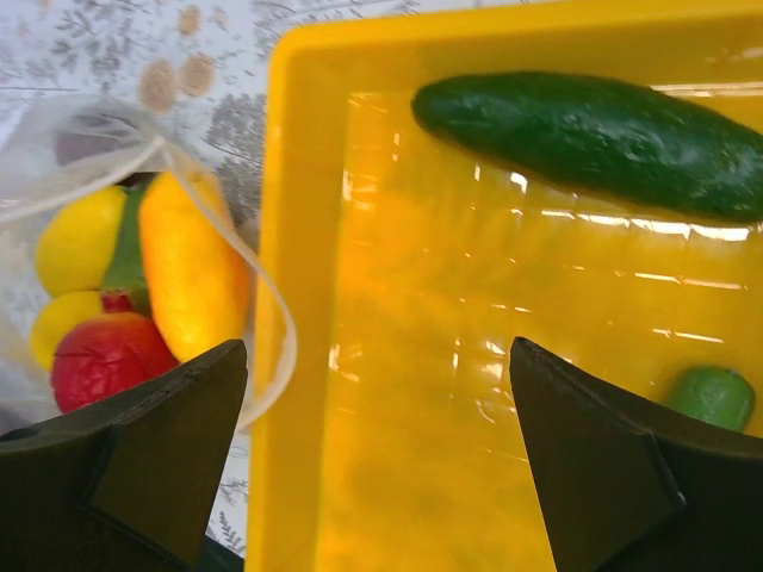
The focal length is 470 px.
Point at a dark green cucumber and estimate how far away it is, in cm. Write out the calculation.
Pixel: (632, 142)
Edges: (581, 186), (607, 79)
Span in pixels = sqrt((607 - 581)**2 + (186 - 79)**2) = 110 px
True span ~ 4.5 cm
Distance from the camera = focal length * true span / span in pixels = 470 * 4.5 / 110 = 19.2 cm
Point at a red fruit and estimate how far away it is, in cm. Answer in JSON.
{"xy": [112, 352], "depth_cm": 25.2}
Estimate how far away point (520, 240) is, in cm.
24.9
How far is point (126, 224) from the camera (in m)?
0.308
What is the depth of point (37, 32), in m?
0.402
